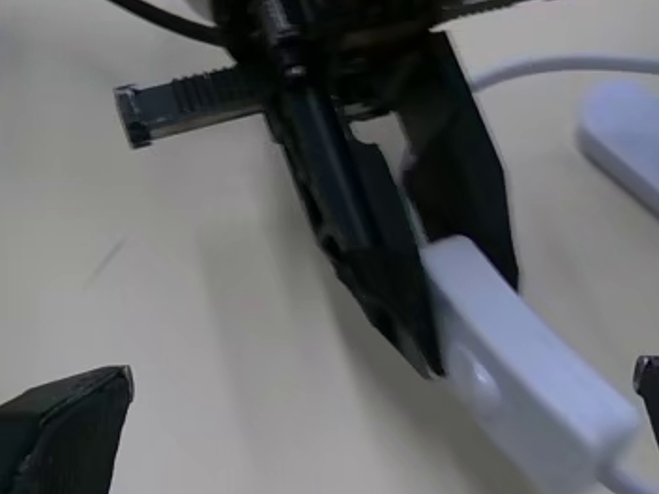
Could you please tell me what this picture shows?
A black robotic gripper is holding a white, box-shaped object with a cord above a pale surface.
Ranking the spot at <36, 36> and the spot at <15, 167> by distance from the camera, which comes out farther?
spot at <36, 36>
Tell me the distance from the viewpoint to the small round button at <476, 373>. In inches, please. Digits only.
5.5
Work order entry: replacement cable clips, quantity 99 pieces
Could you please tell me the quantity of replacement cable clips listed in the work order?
99 pieces
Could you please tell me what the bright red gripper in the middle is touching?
The gripper is actually black, and it is touching a white rectangular object.
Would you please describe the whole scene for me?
A black mechanical gripper reaches down over a pale, plain surface and grips a white rectangular object with a cable. Another white object with rounded edges is partly visible at the right, near a white cord. Dark gripper-like tips also show at the lower left and right edges of the view.
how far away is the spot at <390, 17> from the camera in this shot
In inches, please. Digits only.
6.2
